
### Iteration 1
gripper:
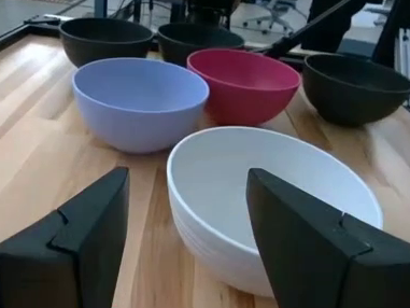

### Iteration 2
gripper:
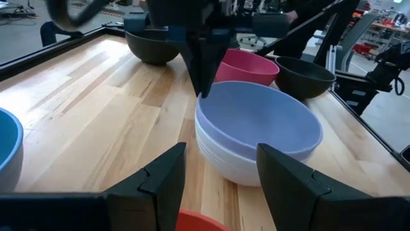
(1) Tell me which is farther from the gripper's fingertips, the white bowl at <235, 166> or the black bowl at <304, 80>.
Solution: black bowl
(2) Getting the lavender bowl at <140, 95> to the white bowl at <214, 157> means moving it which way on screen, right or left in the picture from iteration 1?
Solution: right
